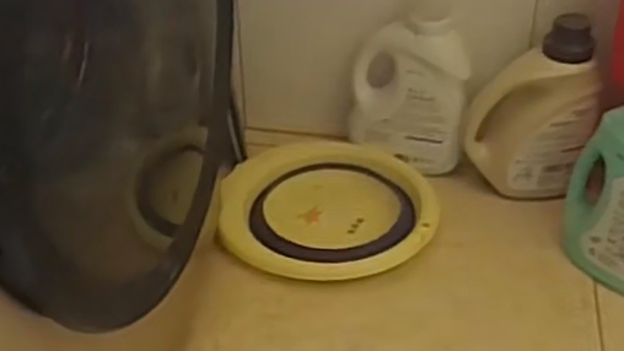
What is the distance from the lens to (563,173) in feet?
3.944

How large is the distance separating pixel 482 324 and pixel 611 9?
478 millimetres

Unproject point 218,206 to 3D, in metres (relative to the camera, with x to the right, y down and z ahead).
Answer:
(-0.134, 0.045, 1.170)

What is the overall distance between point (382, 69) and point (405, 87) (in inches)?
2.11

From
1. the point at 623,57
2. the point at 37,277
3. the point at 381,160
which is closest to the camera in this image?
the point at 37,277

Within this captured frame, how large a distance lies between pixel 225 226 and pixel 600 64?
0.571 meters

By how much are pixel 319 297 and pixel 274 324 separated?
8.2cm

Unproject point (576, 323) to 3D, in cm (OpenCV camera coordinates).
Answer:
(33.5, 18.7, 104.7)

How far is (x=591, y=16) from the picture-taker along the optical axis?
116.5 cm

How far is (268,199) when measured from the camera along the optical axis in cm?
122.5

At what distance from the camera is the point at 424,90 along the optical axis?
3.998 feet

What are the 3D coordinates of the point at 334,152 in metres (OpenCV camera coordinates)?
(0.034, -0.034, 1.235)

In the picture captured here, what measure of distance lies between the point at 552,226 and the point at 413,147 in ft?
0.766

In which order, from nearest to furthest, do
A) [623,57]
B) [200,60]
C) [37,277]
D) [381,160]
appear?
1. [37,277]
2. [200,60]
3. [623,57]
4. [381,160]

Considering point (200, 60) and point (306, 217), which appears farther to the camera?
point (306, 217)

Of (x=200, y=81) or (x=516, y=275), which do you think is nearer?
(x=200, y=81)

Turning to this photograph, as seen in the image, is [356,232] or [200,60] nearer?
[200,60]

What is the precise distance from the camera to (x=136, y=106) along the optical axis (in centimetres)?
90.0

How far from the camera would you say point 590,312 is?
1.061 meters

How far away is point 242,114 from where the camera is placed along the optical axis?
4.586 ft

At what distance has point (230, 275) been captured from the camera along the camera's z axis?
109.5 centimetres

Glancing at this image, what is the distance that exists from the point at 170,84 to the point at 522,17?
552 mm

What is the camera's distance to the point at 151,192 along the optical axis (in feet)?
3.157
